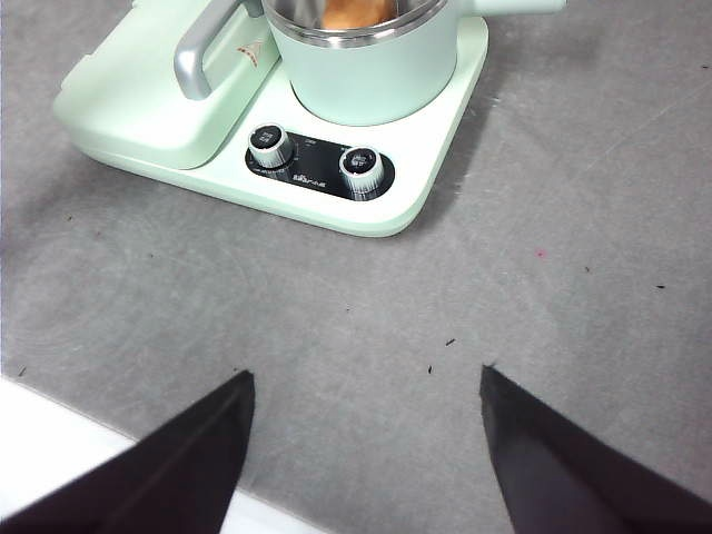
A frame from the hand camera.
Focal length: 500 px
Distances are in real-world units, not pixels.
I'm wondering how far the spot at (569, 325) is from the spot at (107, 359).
0.373 meters
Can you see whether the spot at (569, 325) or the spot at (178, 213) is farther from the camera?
the spot at (178, 213)
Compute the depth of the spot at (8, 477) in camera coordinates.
0.387 meters
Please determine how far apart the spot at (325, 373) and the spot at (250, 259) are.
0.128 meters
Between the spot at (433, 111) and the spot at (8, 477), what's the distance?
0.448 meters
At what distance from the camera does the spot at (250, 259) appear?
0.447 meters
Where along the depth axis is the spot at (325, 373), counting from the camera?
0.388 meters
